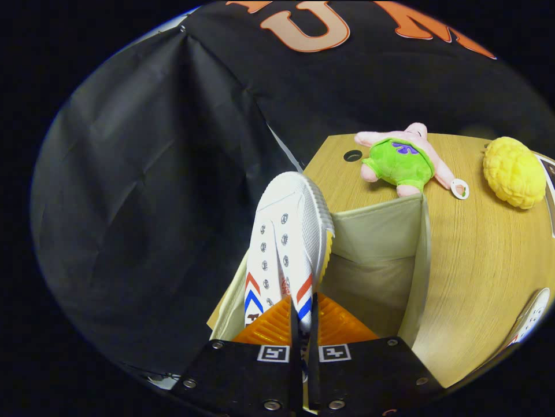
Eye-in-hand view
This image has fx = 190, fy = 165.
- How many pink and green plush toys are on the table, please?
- There is one pink and green plush toy on the table.
- Distance from camera to the point at column 187, row 206 minus distance to the point at column 331, row 205: what is it? (Unit: metres)
- approximately 0.261 m
- Tell me the distance from the camera to the pink plush toy near column 406, row 162. (Unit: metres)
- approximately 0.292 m
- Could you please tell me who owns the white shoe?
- I'm sorry, but I can't tell from the photo who owns the white shoe.
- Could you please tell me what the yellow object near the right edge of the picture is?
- It is a bumpy, rounded yellow object that looks soft, like a plush toy.
- How far from the camera would you say the point at column 166, row 255 is? (Unit: metres)
- approximately 0.686 m
